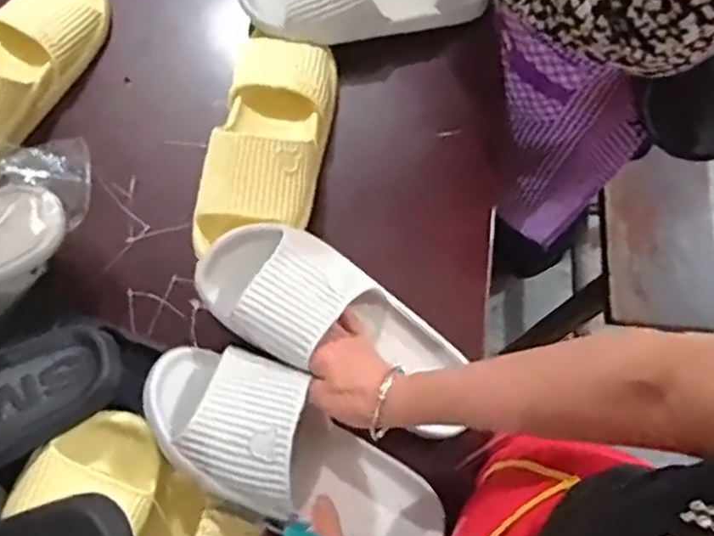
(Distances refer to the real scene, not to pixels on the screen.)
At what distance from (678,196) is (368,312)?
0.596 m

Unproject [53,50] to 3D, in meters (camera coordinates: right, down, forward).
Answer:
(-0.312, -0.224, 0.648)

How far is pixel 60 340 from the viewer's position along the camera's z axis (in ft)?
1.688

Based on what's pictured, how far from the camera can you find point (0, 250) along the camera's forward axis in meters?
0.543

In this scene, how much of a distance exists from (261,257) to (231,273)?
0.098 feet

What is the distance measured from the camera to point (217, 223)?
58.9 centimetres

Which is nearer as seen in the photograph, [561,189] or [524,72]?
[524,72]

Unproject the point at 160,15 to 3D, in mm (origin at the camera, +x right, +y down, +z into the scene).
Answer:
(-224, -288, 730)

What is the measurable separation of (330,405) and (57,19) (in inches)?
19.22

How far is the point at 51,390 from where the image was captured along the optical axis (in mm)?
509

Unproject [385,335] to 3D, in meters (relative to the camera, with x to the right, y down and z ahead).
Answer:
(0.024, 0.059, 0.587)

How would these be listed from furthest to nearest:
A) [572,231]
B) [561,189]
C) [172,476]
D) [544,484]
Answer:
[572,231], [561,189], [172,476], [544,484]

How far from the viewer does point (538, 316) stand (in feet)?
4.471

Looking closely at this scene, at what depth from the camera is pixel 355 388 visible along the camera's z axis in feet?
1.659

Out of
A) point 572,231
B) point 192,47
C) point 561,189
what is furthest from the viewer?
point 572,231

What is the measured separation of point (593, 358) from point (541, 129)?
380 mm

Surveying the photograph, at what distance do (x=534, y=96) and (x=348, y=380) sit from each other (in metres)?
0.365

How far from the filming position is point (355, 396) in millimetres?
505

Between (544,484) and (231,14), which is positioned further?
(231,14)

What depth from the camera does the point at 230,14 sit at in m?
0.745

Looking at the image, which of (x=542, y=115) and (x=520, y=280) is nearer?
(x=542, y=115)

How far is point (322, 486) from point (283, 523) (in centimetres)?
4.7

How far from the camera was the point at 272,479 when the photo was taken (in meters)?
0.490
